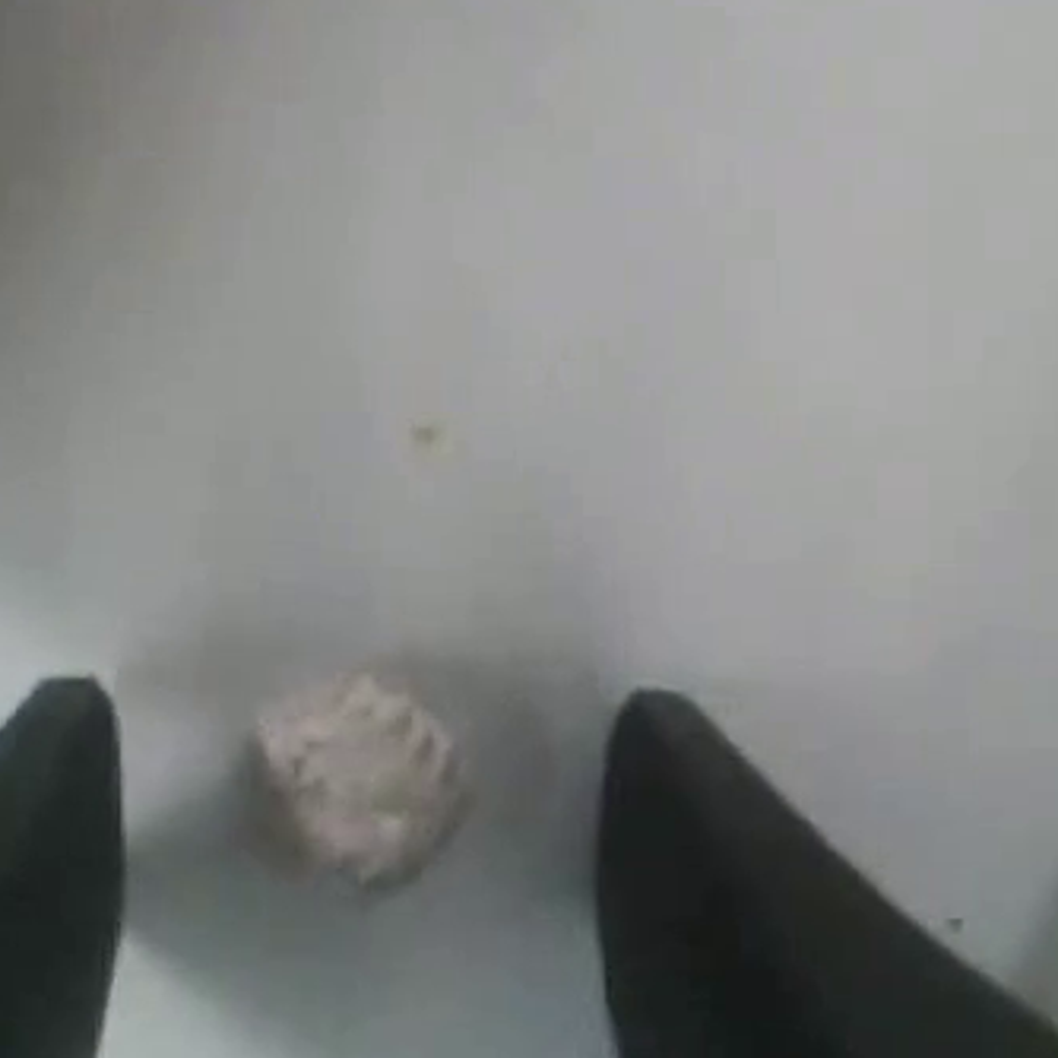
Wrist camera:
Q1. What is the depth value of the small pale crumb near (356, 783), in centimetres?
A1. 12.2 centimetres

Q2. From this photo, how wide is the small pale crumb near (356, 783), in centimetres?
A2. 1.7 centimetres

